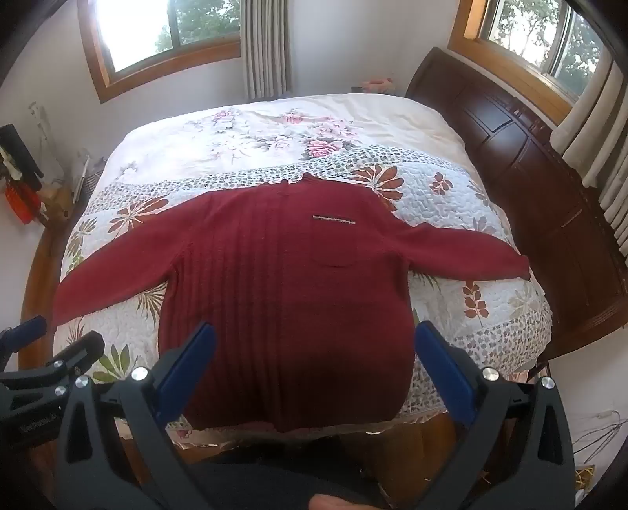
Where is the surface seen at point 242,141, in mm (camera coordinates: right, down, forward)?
(-317, -508, 919)

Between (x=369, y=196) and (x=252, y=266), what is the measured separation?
269mm

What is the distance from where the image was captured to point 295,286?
367 millimetres

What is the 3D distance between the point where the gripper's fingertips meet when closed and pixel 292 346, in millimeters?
230

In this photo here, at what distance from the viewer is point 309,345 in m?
0.341

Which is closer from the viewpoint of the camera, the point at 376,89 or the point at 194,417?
the point at 194,417

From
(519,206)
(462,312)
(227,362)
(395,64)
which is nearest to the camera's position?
(227,362)

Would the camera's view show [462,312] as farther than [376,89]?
No

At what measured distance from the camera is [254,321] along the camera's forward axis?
0.341 meters

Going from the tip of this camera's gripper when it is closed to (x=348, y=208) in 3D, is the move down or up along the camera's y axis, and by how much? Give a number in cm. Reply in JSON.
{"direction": "up", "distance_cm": 13.3}

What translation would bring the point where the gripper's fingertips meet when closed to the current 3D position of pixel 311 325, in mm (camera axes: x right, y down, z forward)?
(-8, 62, 220)

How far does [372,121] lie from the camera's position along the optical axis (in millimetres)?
946

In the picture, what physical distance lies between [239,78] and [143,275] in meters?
1.735

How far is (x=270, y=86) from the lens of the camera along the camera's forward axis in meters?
1.426

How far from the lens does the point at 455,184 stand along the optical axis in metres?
0.552

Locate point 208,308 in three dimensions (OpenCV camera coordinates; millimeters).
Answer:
(-170, 78, 348)

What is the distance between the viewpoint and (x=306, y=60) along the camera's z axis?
133.1cm

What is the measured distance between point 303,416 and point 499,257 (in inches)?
21.64

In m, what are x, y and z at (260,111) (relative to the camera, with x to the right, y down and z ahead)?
(-0.280, -0.742, 1.031)

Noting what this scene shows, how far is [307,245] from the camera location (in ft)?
1.313

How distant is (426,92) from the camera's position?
109.9cm

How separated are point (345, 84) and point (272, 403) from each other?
2.059 m

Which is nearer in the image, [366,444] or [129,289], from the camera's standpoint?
[129,289]

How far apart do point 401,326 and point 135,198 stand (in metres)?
0.725

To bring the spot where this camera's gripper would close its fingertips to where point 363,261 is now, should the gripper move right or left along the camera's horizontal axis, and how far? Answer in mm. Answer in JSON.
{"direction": "right", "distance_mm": 79}

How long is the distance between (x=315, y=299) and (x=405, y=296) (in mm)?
168

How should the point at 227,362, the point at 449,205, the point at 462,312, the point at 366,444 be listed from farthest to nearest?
the point at 366,444
the point at 449,205
the point at 462,312
the point at 227,362
